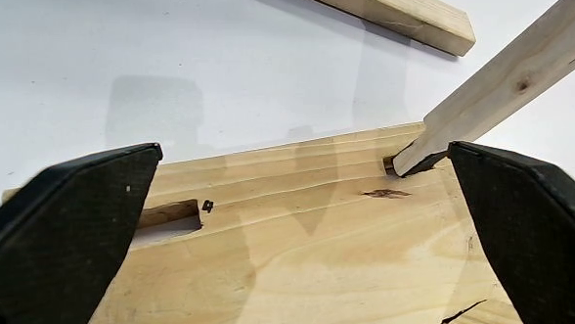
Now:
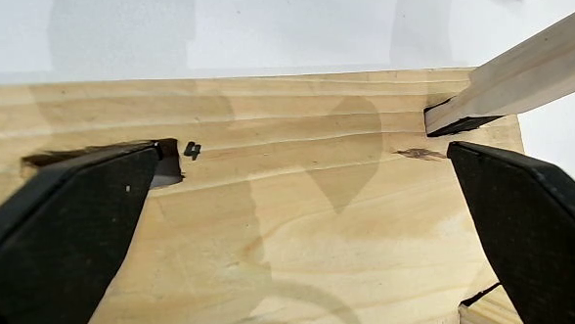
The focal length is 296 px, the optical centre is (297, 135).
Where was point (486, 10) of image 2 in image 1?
[427, 78]
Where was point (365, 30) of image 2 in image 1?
[326, 119]
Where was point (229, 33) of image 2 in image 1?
[222, 146]
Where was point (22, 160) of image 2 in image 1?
hidden
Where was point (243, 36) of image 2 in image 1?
[233, 146]
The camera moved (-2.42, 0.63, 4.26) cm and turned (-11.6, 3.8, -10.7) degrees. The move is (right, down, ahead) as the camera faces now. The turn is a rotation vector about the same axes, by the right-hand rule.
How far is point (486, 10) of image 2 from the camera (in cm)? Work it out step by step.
Same point in image 1: (427, 78)
Lens distortion: small
With the camera's turn undone = (427, 78) rotated by (11.6, -3.8, 10.7) degrees = (424, 40)
Disparity in x = 424 − 486 = -62 px
Pixels from centre = 424 − 297 = 127 px
Depth = (focal length × move right − pixels from centre × move ahead) / disparity = (296 × (-2.42) − 127 × 4.26) / (-62) = (-716.32 − 541.02) / (-62) = -1257.34 / (-62) = 20.3 cm
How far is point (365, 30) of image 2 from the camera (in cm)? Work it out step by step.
Same point in image 1: (326, 119)
Lens distortion: small
With the camera's turn undone = (326, 119) rotated by (11.6, -3.8, 10.7) degrees = (315, 62)
Disparity in x = 315 − 365 = -50 px
Pixels from centre = 315 − 297 = 18 px
Depth = (focal length × move right − pixels from centre × move ahead) / disparity = (296 × (-2.42) − 18 × 4.26) / (-50) = (-716.32 − 76.68) / (-50) = -793 / (-50) = 15.9 cm
